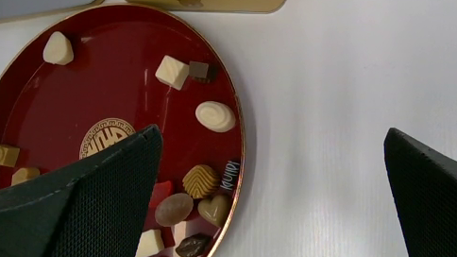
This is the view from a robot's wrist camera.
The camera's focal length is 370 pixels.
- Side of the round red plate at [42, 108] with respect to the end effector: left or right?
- left
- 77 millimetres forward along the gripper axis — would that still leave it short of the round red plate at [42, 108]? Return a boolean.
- true
